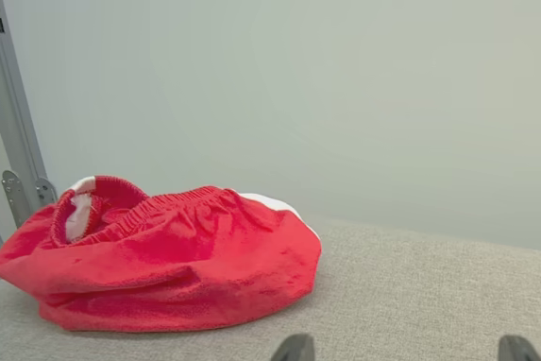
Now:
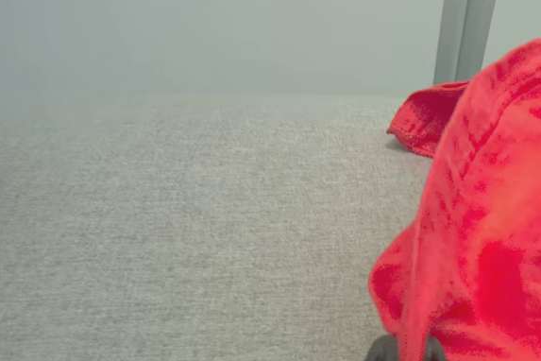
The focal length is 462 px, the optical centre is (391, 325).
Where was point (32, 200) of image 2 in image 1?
[354, 291]
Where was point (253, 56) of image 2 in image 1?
[445, 202]
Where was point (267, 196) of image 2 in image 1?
[492, 314]
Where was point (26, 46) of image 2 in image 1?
[290, 173]
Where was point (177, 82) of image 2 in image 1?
[385, 212]
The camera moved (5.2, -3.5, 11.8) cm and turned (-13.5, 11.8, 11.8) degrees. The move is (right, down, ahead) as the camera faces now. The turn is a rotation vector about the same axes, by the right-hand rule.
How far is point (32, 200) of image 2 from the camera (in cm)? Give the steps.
Match in image 1: (354, 291)
Lens distortion: too large to triangulate
Depth by eye ~ 20.1 cm
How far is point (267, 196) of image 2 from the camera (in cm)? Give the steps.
Match in image 1: (492, 314)
Lens distortion: small
Without the rotation = (492, 314) rotated by (13.5, -11.8, -11.8) degrees = (382, 193)
Shift in x = 382 - 267 = 115 px
Pixels from centre = 382 - 391 = -9 px
Depth = (focal length * move right - pixels from centre * move ahead) / shift = (462 * 5.2 - (-9) * 11.8) / 115 = (2402.4 - (-106.2)) / 115 = 2508.6 / 115 = 21.8 cm
